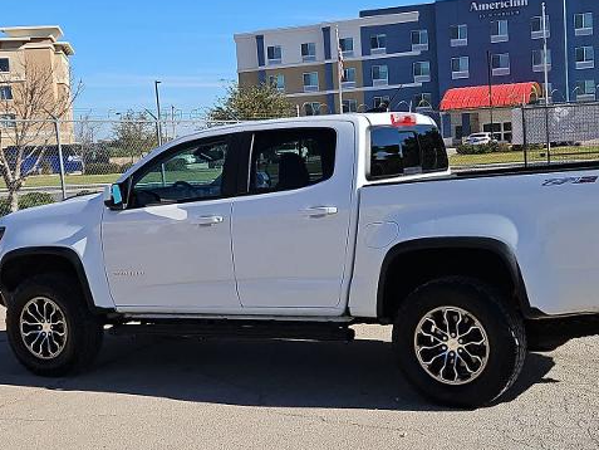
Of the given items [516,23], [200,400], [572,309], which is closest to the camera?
[572,309]

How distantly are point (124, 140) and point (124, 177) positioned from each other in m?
12.4

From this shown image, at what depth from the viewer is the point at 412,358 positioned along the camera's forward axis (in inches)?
210

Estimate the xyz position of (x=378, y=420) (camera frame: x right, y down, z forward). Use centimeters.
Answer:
(50, 124, 516)

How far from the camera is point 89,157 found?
700 inches

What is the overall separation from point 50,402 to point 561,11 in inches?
2853

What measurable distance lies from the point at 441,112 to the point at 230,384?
68276 millimetres

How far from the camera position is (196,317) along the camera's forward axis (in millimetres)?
6205

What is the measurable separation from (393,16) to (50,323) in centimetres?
7470

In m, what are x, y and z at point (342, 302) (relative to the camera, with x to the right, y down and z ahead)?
(0.29, 0.53, 5.55)

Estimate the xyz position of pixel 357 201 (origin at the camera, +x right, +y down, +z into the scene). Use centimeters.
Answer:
(39, -16, 547)

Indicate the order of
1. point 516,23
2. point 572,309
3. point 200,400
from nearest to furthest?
point 572,309, point 200,400, point 516,23

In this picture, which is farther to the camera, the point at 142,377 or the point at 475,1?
the point at 475,1

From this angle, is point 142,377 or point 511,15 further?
point 511,15

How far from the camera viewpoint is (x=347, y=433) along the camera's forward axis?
496cm

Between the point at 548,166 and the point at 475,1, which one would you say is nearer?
the point at 548,166

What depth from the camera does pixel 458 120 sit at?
75.4m

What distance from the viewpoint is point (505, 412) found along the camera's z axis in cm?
513

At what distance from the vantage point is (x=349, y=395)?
5.74 meters

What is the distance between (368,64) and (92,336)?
75015mm

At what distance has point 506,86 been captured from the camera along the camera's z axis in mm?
70762

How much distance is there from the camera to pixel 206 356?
722 centimetres

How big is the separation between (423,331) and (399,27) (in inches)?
2986
